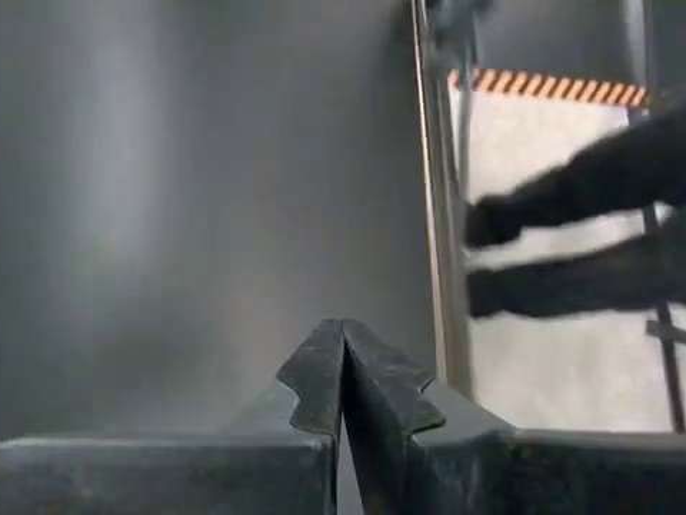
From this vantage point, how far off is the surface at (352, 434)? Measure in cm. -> 9.0 cm
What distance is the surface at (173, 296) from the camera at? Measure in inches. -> 9.2 in
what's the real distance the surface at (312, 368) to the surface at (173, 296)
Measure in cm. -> 17.7 cm
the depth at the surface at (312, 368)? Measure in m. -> 0.078 m
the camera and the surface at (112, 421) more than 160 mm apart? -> yep
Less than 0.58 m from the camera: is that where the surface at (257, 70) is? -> yep
